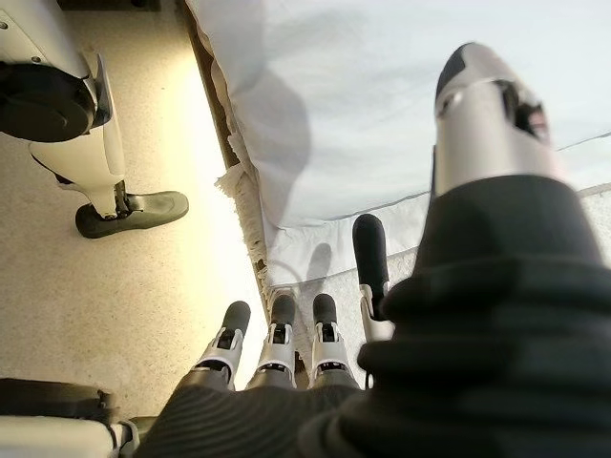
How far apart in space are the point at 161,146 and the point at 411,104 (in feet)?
1.87

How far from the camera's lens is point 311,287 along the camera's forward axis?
285 mm

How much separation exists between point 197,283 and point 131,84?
20.07 inches

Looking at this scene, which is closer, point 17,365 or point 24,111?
point 24,111

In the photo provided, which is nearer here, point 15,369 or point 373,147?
point 373,147

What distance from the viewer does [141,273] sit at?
52.4cm

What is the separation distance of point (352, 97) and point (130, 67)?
0.70 m

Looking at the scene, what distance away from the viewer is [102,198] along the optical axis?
1.451 feet

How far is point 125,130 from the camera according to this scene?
2.124 feet

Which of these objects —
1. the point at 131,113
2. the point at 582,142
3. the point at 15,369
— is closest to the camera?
the point at 582,142

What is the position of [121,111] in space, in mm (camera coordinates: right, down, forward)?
(-398, -269, 663)

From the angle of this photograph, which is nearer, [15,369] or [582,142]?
[582,142]

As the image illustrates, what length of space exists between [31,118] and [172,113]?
0.46 metres

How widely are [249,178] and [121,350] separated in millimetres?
353

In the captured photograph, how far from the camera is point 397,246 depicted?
0.25 m

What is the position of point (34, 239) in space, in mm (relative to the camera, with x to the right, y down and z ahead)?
(-469, 15, 525)

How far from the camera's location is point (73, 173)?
14.00 inches

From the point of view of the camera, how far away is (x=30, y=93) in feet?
0.78

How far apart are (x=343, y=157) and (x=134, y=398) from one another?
0.47 m

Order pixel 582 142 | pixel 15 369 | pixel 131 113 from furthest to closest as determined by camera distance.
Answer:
pixel 131 113 → pixel 15 369 → pixel 582 142

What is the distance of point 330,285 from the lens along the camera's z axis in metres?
0.28

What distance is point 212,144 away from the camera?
0.66 meters

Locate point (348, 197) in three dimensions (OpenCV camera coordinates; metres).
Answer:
(0.044, -0.031, 0.265)
